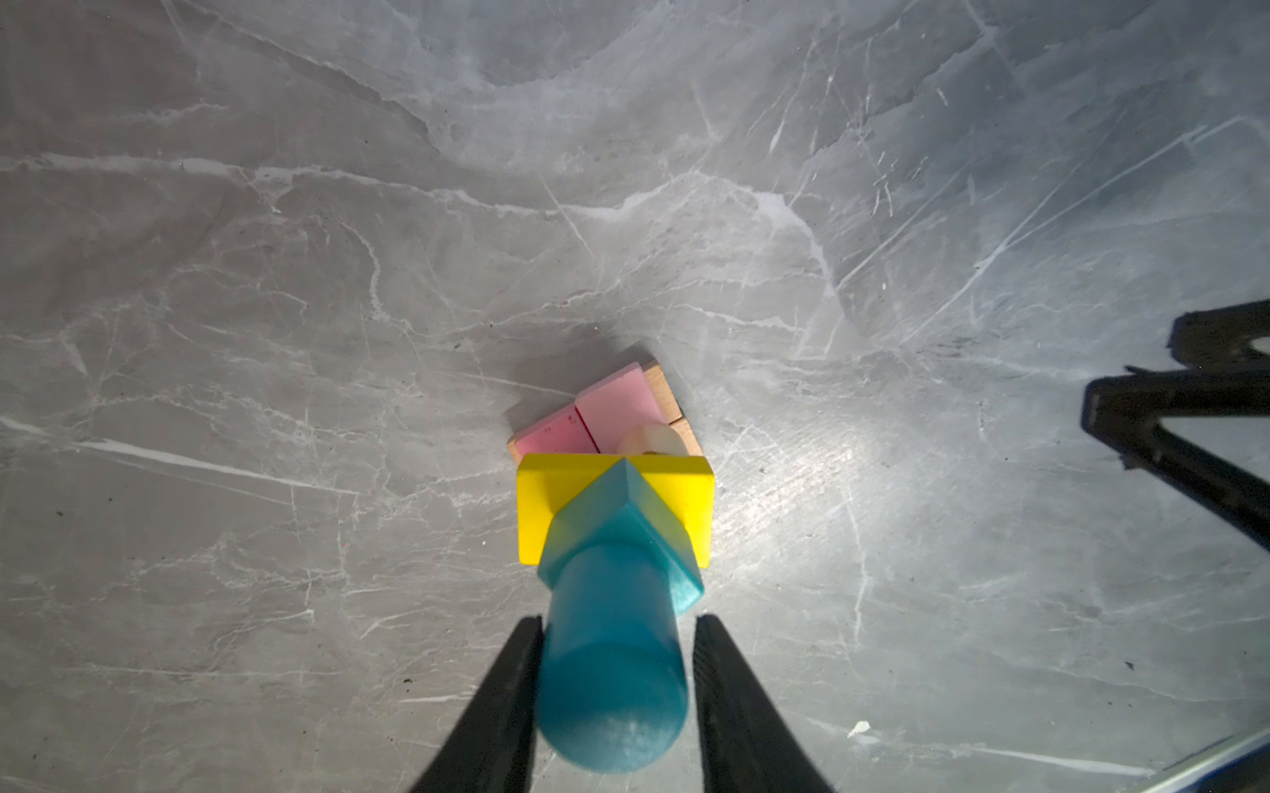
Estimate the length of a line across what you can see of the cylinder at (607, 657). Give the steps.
Physical span ≈ 2.5 cm
Edge pixels: (543, 654), (682, 661)
Span in pixels = √((682 − 543)² + (661 − 654)²) = 139 px
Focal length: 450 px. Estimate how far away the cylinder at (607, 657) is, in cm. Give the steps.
Distance = focal length × physical span / span in pixels = 450 × 2.5 / 139 = 8.1 cm
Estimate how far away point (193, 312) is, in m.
0.20
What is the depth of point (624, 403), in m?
0.18
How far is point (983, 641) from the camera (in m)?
0.23
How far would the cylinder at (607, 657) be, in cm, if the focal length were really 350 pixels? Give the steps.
Distance = focal length × physical span / span in pixels = 350 × 2.5 / 139 = 6.3 cm
